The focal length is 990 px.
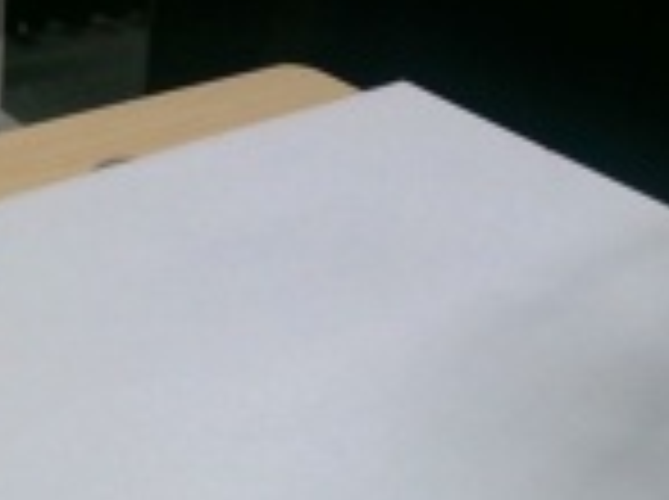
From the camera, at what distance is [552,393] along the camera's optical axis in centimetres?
45.6

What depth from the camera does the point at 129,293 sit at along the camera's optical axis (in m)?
0.455

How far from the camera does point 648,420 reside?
1.483 feet

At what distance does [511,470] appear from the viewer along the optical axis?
0.404 metres

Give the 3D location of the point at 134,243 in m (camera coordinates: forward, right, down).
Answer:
(0.489, -0.100, -0.004)

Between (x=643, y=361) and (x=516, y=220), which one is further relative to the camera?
(x=516, y=220)

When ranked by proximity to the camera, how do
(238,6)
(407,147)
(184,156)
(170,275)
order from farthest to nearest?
(238,6), (407,147), (184,156), (170,275)

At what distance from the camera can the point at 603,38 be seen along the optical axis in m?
1.246

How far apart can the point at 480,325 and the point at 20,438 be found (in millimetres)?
230

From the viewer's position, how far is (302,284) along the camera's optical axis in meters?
0.489

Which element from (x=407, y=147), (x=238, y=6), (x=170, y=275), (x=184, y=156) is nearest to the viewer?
(x=170, y=275)

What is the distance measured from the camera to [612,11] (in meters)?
1.229

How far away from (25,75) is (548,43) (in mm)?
1421

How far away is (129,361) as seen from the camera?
414mm

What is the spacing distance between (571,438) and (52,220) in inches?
10.58

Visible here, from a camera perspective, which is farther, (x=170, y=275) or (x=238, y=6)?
(x=238, y=6)

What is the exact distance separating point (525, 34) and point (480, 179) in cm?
74.4

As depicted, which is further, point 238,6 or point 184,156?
point 238,6

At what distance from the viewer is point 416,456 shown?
0.399 metres

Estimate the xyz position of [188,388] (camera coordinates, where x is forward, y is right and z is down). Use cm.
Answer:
(40.6, -6.1, 5.7)

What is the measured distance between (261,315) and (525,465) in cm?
13.5

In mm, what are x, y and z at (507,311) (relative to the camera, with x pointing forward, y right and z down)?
(505, 86, 31)

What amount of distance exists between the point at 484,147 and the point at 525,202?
7.3 centimetres
